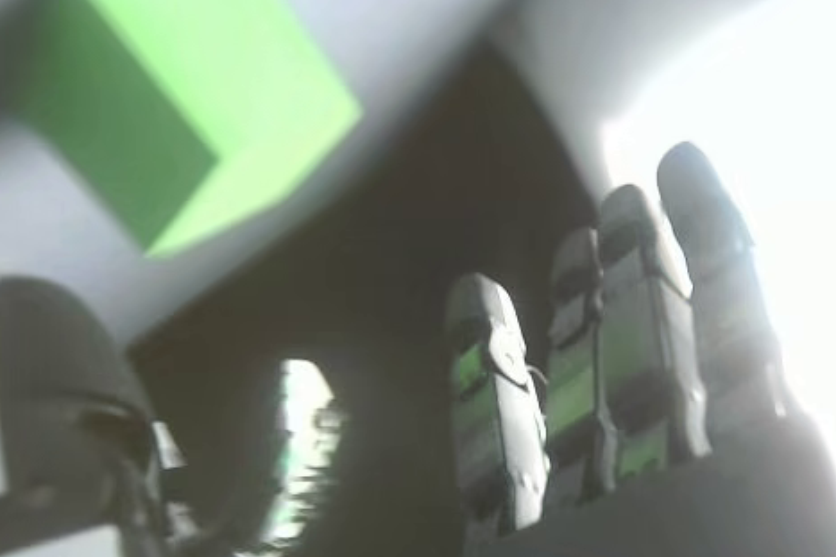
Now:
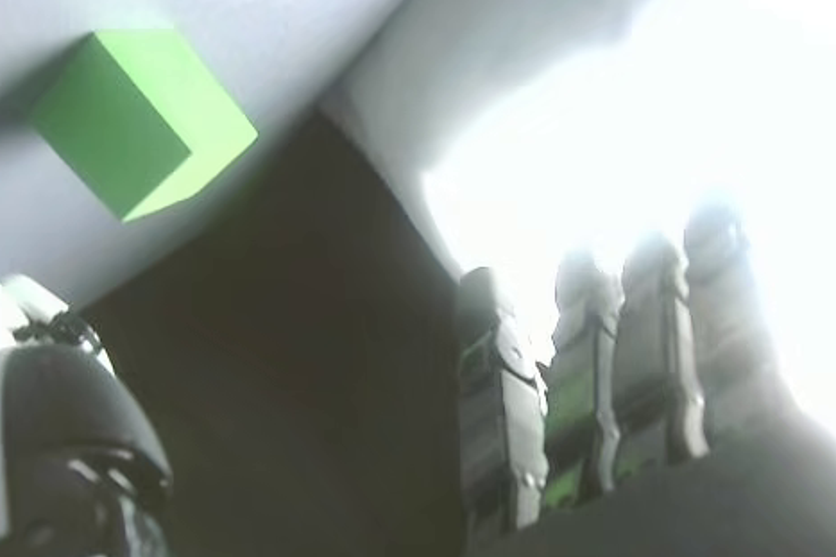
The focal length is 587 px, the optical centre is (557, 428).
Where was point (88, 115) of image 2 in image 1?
[82, 91]
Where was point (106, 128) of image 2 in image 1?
[106, 112]
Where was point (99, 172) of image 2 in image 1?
[110, 183]
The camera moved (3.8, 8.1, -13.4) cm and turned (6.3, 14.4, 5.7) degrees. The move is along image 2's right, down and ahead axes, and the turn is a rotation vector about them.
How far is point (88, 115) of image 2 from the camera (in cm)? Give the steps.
In image 1: (82, 91)
Lens distortion: too large to triangulate
Estimated depth ≈ 26.3 cm
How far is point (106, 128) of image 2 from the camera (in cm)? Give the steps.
In image 1: (106, 112)
Lens distortion: small
Without the rotation = (106, 112) rotated by (-6.3, -14.4, -5.7) degrees = (-190, 180)
Disparity in x = -190 - 106 = -296 px
Pixels from centre = -190 - 557 = -747 px
Depth = (focal length * move right - pixels from centre * move ahead) / disparity = (587 * 3.8 - (-747) * (-13.4)) / (-296) = (2230.6 - 10009.8) / (-296) = -7779.2 / (-296) = 26.3 cm
